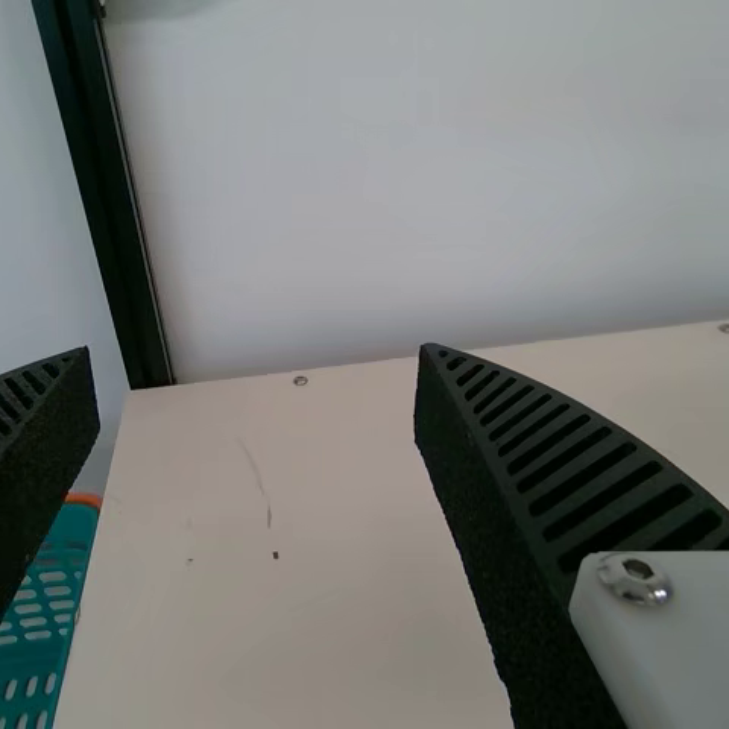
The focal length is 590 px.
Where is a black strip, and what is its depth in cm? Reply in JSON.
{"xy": [73, 41], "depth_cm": 44.0}
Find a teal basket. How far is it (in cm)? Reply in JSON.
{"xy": [12, 690], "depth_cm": 57.0}
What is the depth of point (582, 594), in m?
0.07
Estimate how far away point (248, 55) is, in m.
0.49
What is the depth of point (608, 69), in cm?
52.3
